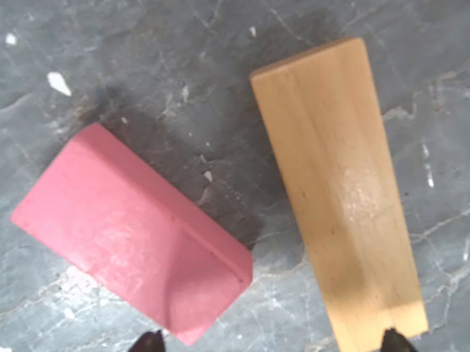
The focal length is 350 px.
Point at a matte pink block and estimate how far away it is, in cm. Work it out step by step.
Pixel: (101, 208)
Endpoints: (48, 167), (226, 307)
Size in the image = √((226 − 48)² + (307 − 167)²) = 226 px
Actual size ≈ 6.0 cm
Depth = focal length × actual size / size in the image = 350 × 6.0 / 226 = 9.3 cm
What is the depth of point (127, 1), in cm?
9.3
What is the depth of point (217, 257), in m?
0.100
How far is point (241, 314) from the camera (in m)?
0.123
